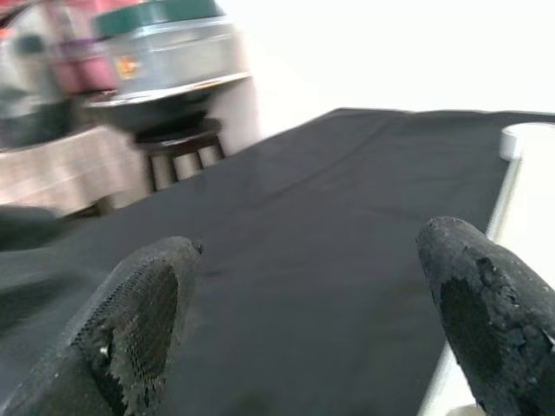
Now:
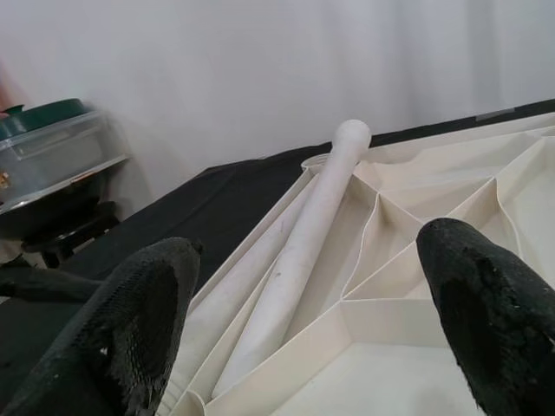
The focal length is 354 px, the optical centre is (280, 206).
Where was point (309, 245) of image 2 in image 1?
out of view
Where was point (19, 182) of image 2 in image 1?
[146, 75]
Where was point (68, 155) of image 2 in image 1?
[194, 58]
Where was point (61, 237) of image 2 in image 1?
[165, 143]
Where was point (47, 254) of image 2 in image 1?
[150, 156]
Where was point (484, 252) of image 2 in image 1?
on the gripper
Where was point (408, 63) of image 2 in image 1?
out of view
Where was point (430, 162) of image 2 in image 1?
out of view
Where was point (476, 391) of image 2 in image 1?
on the gripper
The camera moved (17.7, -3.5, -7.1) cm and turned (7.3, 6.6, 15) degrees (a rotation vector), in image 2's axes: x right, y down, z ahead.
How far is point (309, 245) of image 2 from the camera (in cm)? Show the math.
In image 1: out of view, so can't triangulate
Depth by eye: about 28.8 cm
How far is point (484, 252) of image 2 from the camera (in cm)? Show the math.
In image 1: it moves with the camera, so can't triangulate
Depth by eye: about 7.1 cm
